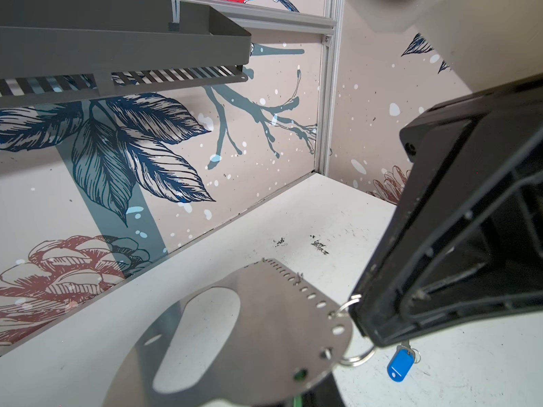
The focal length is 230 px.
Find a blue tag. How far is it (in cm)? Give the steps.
Position in the image: (401, 363)
Endpoints: (391, 378), (408, 352)
Size in the image = √((408 − 391)² + (378 − 352)²) = 31 px
True size ≈ 4.3 cm
Distance = focal length × true size ÷ size in the image = 230 × 4.3 ÷ 31 = 31.9 cm
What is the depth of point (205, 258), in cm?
49.4
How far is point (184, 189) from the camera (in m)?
0.518
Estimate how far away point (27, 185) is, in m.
0.331
